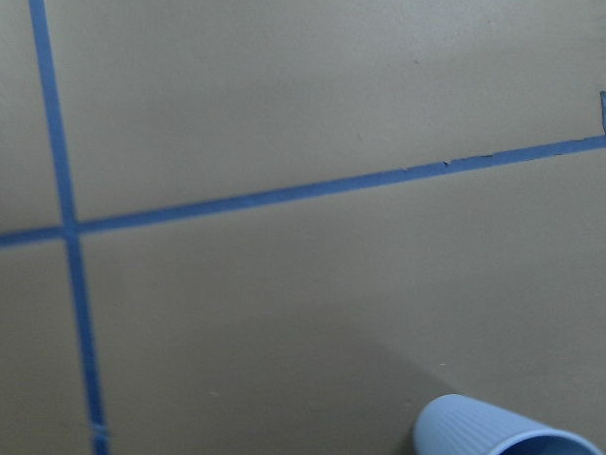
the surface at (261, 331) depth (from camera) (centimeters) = 31.7
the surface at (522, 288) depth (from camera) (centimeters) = 34.0
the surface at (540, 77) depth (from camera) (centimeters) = 35.4
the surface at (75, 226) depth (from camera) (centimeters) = 31.0
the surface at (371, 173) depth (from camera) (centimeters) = 33.4
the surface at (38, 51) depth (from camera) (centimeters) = 31.6
